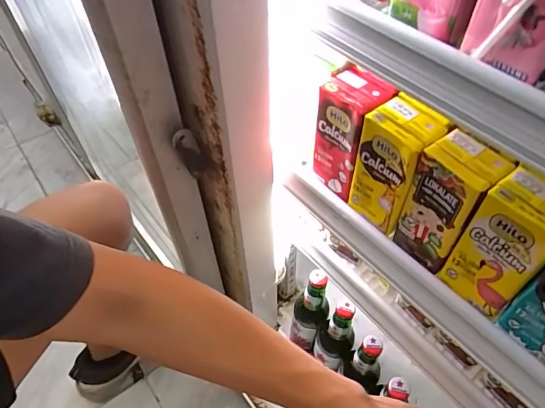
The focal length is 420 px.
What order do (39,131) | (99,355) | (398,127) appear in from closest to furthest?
(398,127) < (99,355) < (39,131)

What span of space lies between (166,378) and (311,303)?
0.417 meters

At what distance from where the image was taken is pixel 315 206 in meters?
0.418

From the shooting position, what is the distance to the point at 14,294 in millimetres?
220

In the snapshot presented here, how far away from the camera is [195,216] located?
0.487 m

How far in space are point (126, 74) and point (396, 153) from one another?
0.713ft

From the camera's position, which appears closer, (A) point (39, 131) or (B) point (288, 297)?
(B) point (288, 297)

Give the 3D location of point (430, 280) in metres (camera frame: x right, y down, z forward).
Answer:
(0.132, 0.064, 0.347)

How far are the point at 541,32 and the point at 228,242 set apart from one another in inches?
15.61

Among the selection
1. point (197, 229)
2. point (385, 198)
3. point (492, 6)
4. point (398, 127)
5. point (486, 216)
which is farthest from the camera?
point (197, 229)

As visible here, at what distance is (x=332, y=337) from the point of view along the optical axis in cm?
65.1

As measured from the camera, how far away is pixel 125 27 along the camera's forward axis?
0.295m

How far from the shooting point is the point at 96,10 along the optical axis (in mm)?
288

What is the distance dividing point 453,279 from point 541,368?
0.274 feet

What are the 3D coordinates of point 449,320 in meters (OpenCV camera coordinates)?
(0.146, 0.096, 0.346)

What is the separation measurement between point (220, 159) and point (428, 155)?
7.35 inches

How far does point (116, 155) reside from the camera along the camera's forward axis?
1.205 metres

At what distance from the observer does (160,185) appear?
42.8cm

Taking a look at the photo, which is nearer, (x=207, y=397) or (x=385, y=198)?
(x=385, y=198)

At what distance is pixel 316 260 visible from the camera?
0.529m

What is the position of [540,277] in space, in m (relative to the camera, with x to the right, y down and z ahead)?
(0.172, 0.047, 0.269)

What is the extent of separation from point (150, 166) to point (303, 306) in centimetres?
40.4
